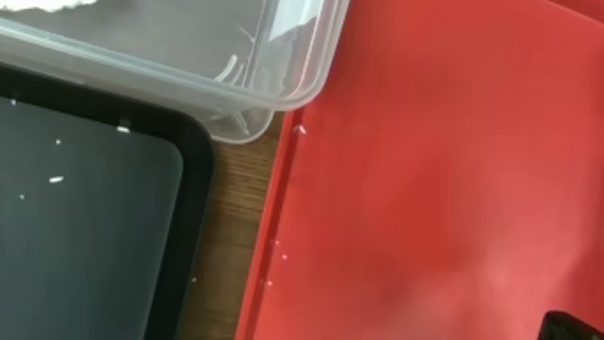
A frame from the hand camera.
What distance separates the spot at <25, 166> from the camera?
~29 centimeters
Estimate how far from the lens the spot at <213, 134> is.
~33 centimeters
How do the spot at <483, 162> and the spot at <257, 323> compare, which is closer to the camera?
the spot at <257, 323>
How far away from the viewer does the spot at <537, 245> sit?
~41 centimeters
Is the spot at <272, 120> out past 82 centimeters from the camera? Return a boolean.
false
